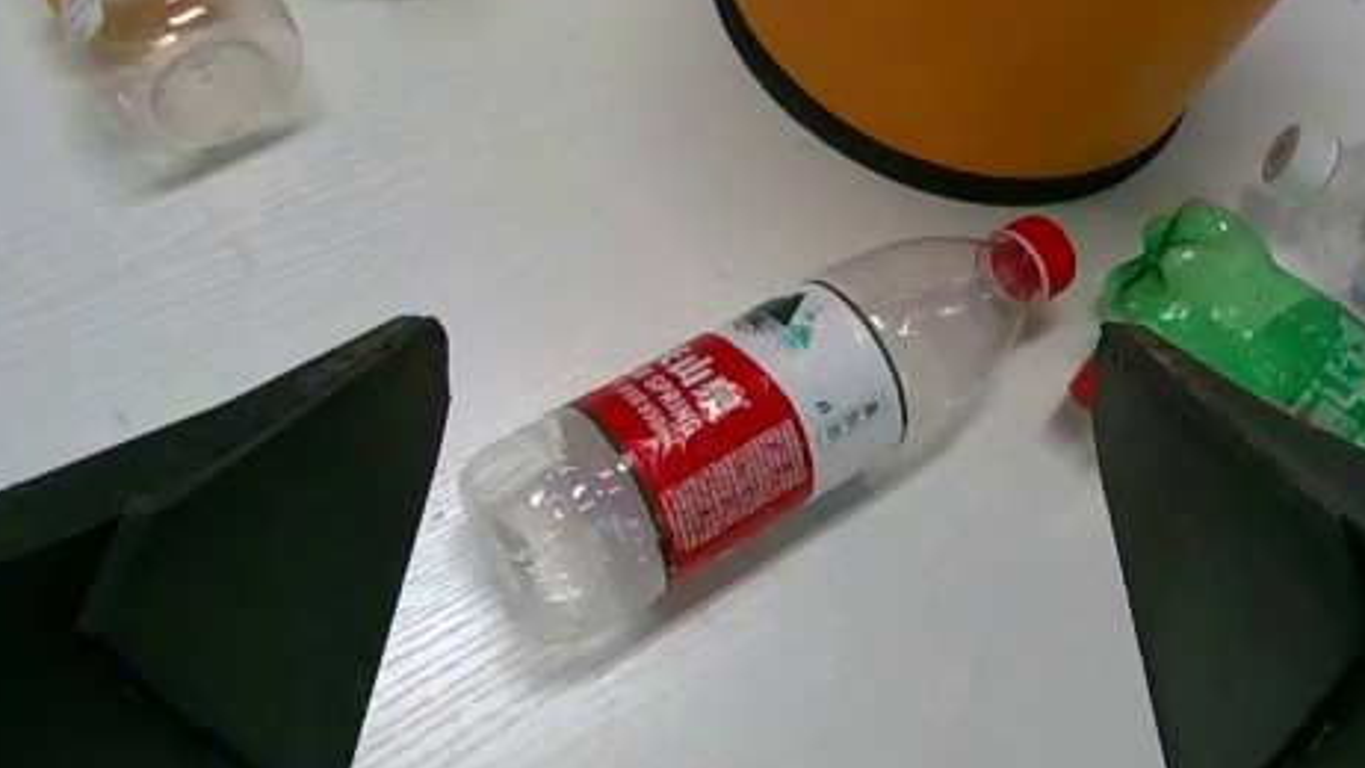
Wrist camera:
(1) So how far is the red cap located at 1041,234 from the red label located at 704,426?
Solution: about 15.6 cm
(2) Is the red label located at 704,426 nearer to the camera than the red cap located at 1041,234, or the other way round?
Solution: the red label
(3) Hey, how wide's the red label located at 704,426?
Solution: about 4.9 cm
